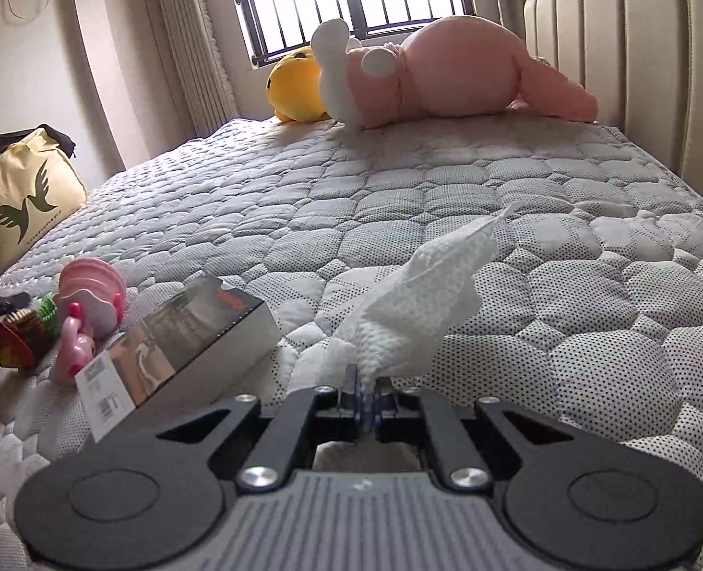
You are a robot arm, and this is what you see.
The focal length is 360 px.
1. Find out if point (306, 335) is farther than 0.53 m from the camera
nope
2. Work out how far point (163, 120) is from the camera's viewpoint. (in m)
1.852
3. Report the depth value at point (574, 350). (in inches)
6.2
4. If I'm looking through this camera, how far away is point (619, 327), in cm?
15.8
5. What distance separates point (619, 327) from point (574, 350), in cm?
3.5
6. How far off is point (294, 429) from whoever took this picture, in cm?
7.2
